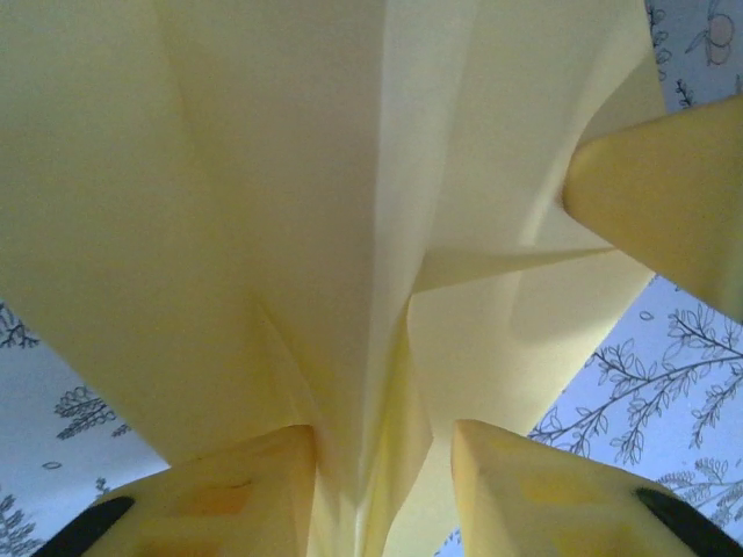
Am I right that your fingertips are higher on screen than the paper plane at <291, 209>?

No.

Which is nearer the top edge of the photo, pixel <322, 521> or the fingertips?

The fingertips.

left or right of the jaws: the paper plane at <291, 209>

Left.

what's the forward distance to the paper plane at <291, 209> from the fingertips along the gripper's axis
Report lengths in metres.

0.011 m.

